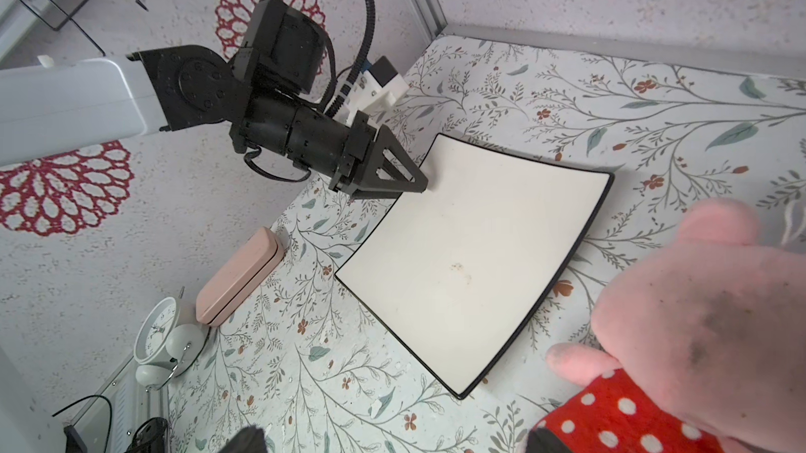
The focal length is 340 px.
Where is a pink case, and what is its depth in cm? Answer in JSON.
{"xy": [246, 269], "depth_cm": 51.7}
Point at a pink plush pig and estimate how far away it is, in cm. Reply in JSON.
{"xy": [742, 328], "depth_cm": 15.4}
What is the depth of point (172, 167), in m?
0.56
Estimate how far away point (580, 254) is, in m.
0.29
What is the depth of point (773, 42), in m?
0.30
